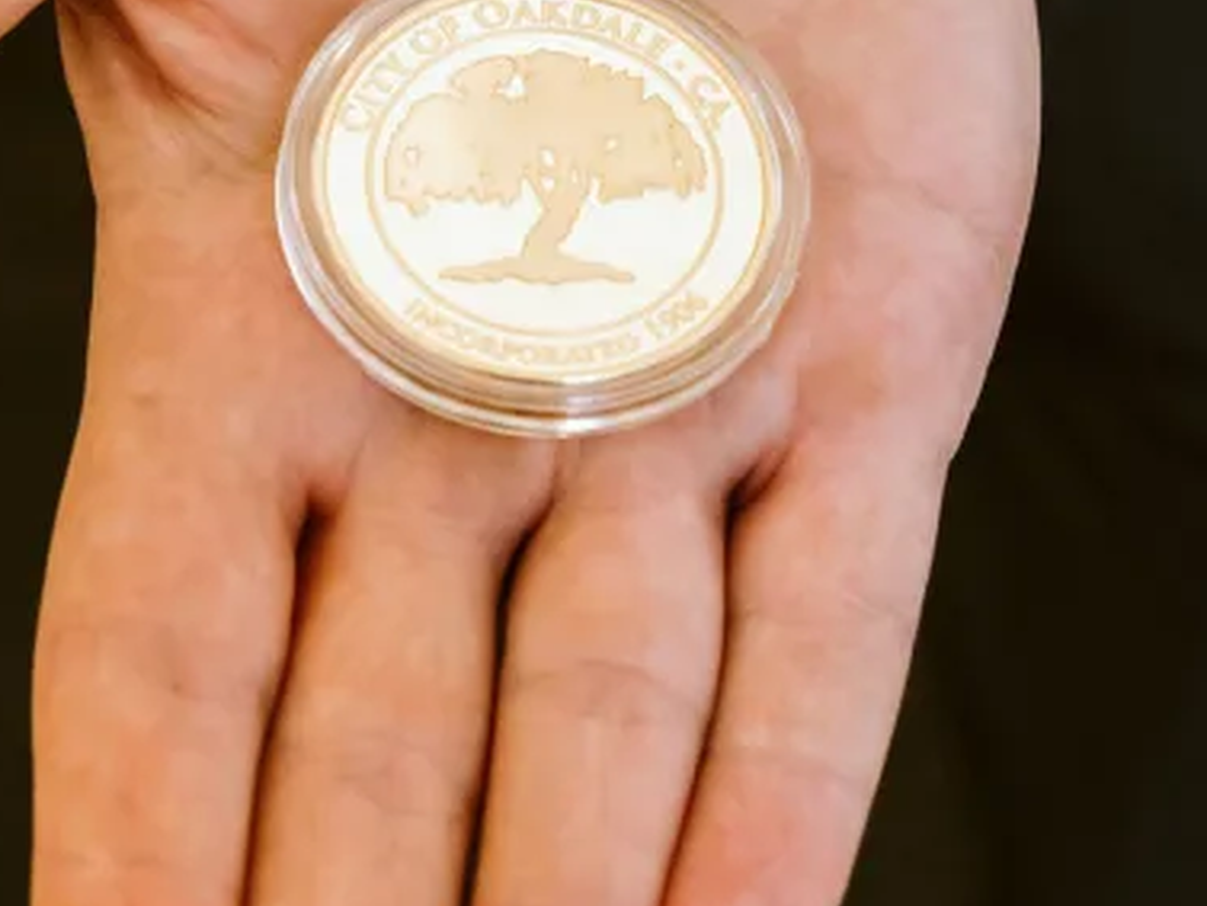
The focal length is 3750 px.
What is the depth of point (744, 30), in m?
0.39
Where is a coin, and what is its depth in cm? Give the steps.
Position in the image: (539, 193)
Edge pixels: (289, 142), (801, 244)
Apparent span = sqrt((801 - 289)^2 + (244 - 142)^2) = 522 px
Actual span ≈ 5.2 cm
Distance = focal length * actual span / apparent span = 3750 * 5.2 / 522 = 37.4 cm
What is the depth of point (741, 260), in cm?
36.9
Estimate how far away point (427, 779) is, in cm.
34.1
